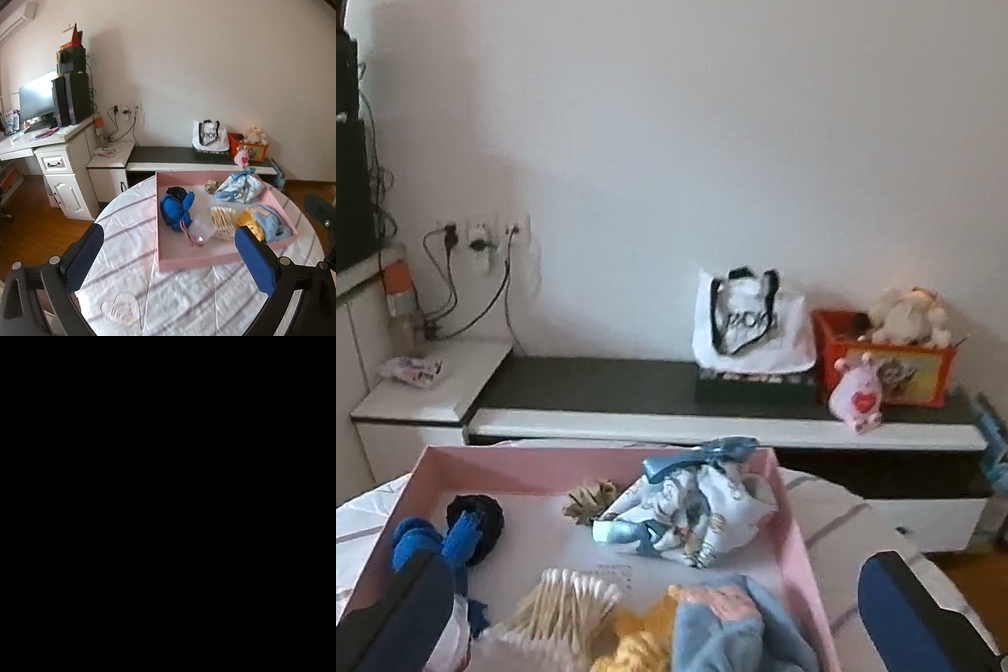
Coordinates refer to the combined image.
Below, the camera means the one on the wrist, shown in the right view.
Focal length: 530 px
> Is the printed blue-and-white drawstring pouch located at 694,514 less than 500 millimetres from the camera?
Yes.
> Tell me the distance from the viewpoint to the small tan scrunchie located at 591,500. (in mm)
364 millimetres.
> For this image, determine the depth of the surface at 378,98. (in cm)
113.6 centimetres.
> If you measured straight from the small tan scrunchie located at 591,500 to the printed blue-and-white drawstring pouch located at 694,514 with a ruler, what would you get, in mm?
77 millimetres.
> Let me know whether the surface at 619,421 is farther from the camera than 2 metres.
No.
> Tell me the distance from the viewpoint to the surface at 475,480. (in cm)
40.0 centimetres.
